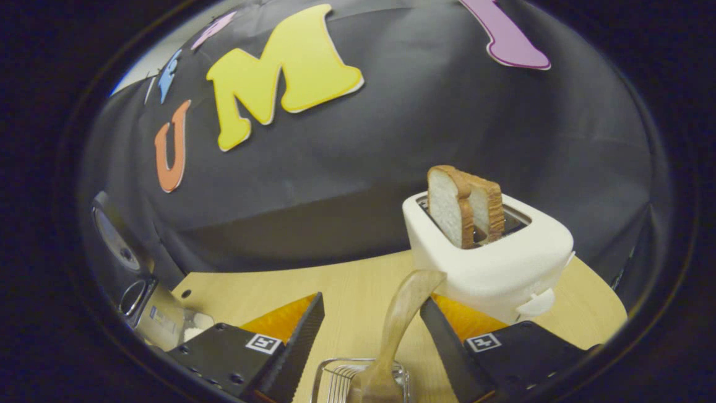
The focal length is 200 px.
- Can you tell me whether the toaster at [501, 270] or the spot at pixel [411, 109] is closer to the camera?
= toaster at [501, 270]
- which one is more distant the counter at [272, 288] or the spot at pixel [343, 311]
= counter at [272, 288]
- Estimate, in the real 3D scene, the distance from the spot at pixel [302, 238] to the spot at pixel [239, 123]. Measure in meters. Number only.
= 0.314
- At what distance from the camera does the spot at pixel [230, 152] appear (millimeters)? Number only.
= 372
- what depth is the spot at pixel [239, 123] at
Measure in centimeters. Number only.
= 34.2
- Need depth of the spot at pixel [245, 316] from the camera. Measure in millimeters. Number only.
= 315
